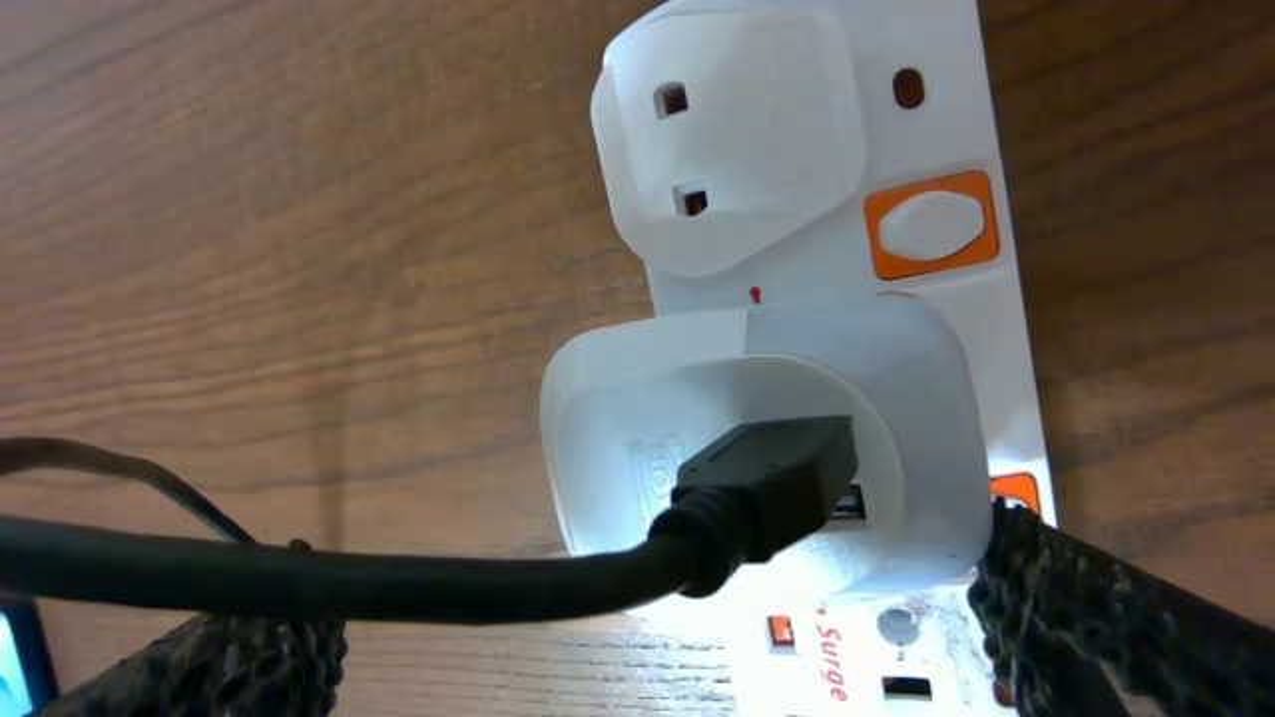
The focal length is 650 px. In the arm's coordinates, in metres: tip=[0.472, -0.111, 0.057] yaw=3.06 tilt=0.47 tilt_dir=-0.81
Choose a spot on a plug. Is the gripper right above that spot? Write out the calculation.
Plug: at (728, 118)
Where the gripper would land: (654, 563)
Error right in the picture ≈ 0.005 m
Error up in the picture ≈ 0.075 m
Picture right, in the arm's axes = (cos(yaw), sin(yaw)) = (cos(3.06), sin(3.06)) = (-0.997, 0.082)
Picture up, in the arm's axes = (-sin(yaw), cos(yaw)) = (-0.082, -0.997)
Move = error right · picture right + error up · picture up = 0.005 · (-0.997, 0.082) + 0.075 · (-0.082, -0.997) = (-0.011, -0.074) m
Goal = tip + move = (0.472, -0.111) + (-0.011, -0.074) = (0.461, -0.185) m
Length of the move = √((-0.011)² + (-0.074)²) = 0.075 m
Lined up (within 0.02 m)? 0.075 ≥ 0.02, so no
